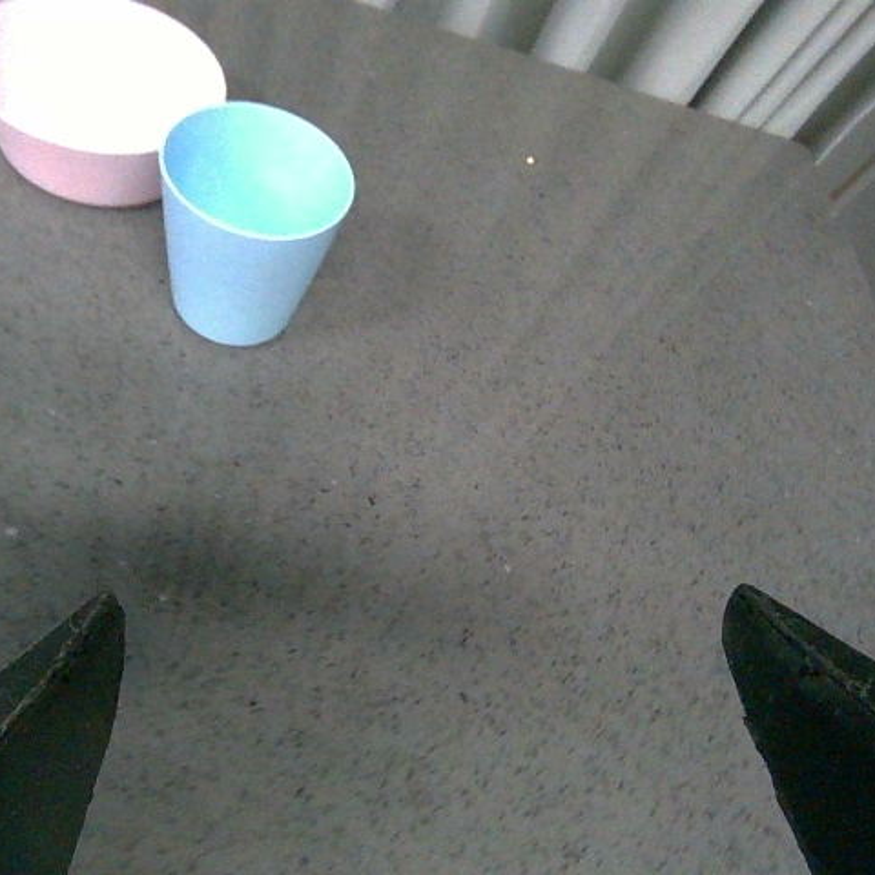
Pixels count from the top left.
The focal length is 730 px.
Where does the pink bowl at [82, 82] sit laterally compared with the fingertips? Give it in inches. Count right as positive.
-6.3
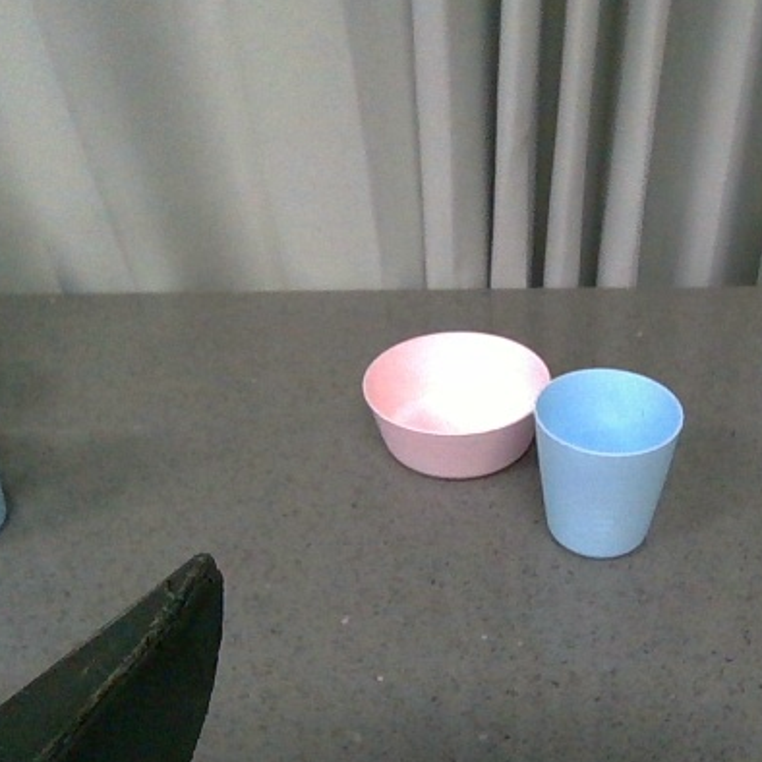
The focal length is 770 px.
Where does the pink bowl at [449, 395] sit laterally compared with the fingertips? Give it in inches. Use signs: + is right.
-1.1
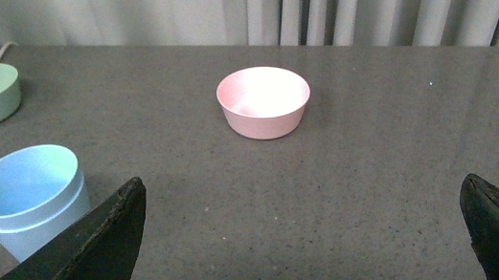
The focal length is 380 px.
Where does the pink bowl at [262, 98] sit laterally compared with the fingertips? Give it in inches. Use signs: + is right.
-0.8
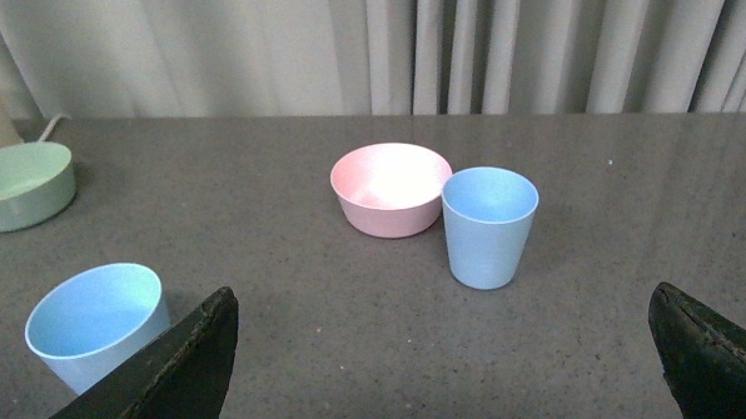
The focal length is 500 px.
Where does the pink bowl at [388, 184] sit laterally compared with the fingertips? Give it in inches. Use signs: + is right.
-0.9
